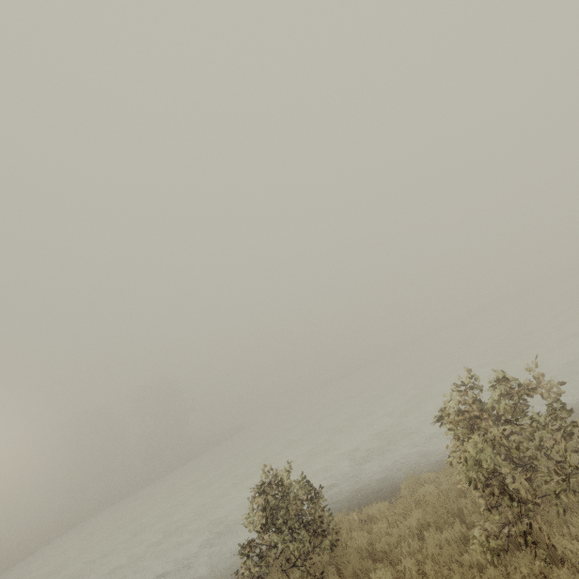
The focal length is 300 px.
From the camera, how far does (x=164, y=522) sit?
62.8ft

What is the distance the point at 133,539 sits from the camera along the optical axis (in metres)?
18.7

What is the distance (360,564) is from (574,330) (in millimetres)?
22297

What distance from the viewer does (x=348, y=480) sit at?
1231cm

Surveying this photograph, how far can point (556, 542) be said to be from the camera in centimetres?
487

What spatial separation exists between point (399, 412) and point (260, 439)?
65.3ft

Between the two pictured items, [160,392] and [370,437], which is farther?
[160,392]

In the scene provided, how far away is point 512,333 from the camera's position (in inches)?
1146

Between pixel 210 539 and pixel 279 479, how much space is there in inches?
342

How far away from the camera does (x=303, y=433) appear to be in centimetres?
2706

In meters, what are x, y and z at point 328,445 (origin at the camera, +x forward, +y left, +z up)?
(19.68, -2.53, -10.19)

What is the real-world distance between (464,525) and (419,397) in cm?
1566

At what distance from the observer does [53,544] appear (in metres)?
28.1

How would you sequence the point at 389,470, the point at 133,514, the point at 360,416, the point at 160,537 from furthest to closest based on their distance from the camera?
the point at 133,514
the point at 360,416
the point at 160,537
the point at 389,470

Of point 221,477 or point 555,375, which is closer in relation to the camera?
point 555,375

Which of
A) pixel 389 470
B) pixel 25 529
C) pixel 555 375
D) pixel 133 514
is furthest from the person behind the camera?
pixel 25 529

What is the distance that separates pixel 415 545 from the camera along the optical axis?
21.4 feet

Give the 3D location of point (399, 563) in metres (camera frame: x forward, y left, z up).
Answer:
(6.07, -2.21, -5.50)
